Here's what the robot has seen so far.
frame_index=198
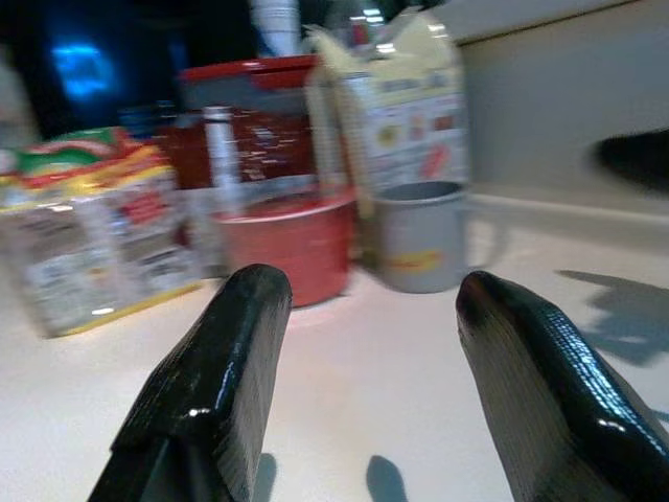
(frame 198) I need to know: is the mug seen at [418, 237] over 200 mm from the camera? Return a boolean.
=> true
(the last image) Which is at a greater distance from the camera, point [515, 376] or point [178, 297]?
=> point [178, 297]
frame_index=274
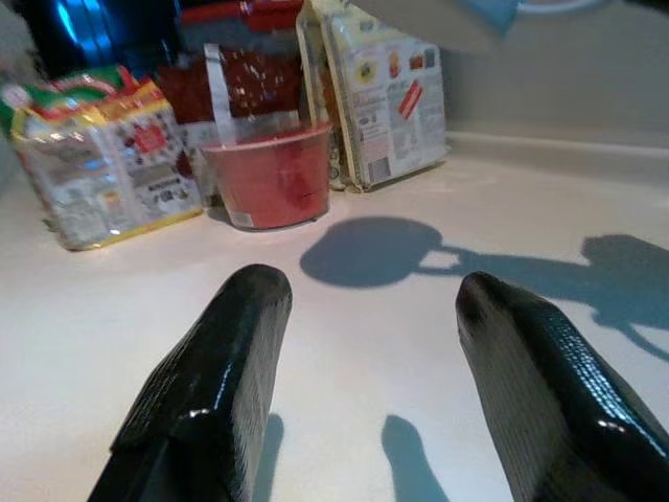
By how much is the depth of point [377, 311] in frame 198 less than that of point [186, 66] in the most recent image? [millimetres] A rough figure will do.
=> 150 mm
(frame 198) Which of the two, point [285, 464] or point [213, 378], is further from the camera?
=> point [285, 464]
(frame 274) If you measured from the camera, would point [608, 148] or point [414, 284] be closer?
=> point [414, 284]
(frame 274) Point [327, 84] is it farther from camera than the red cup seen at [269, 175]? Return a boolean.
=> true
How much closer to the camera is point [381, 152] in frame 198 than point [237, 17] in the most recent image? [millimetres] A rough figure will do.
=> 116 mm
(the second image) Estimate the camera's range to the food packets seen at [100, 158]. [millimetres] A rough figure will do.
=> 409 mm
